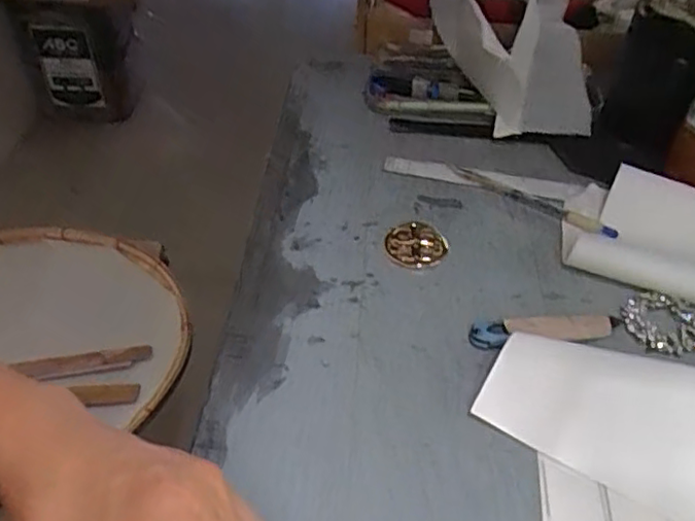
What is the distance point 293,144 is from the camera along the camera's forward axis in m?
0.60

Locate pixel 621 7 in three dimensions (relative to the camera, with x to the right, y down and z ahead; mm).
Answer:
(308, -285, 738)

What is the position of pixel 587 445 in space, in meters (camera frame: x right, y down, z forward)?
(0.132, 0.102, 0.361)

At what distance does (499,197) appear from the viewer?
1.735ft

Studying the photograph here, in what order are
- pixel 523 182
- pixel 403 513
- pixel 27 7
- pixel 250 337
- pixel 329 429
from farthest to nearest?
pixel 27 7 → pixel 523 182 → pixel 250 337 → pixel 329 429 → pixel 403 513

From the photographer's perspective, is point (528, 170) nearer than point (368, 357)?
No

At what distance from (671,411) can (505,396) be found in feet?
0.30

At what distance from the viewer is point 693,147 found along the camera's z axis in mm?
497

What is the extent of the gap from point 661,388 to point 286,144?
0.37 metres

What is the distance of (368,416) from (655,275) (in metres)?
0.23

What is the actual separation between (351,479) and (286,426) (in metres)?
0.05

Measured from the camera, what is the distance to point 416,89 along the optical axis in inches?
24.59

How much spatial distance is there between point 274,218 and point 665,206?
0.974 ft

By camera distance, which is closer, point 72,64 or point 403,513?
point 403,513

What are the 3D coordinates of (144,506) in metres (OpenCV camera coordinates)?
(-0.079, 0.096, 0.267)

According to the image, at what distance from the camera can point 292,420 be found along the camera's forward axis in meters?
0.39

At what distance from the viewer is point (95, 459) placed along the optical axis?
0.28 metres

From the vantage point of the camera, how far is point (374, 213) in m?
0.51

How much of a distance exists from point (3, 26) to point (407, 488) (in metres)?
1.65

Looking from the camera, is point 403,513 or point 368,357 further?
point 368,357

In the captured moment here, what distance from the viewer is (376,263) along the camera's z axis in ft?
1.57

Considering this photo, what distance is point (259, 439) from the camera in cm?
37.6

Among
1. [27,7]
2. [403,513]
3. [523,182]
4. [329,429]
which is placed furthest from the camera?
[27,7]
